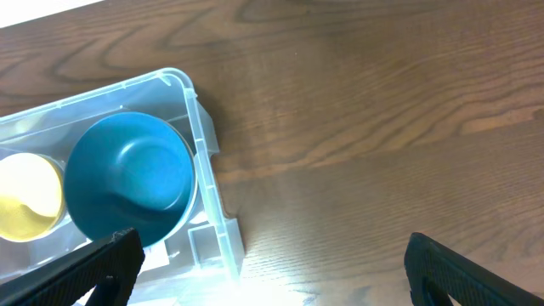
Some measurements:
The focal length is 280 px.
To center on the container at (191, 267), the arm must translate left.
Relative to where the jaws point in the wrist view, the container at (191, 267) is 26 centimeters down.
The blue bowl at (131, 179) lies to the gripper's left.
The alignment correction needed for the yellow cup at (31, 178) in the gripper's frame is 34 centimeters left and 12 centimeters down.
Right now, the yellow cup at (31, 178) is 44 centimeters from the gripper tips.
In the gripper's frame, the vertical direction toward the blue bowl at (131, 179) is down.
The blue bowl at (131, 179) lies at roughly 40 centimeters from the camera.
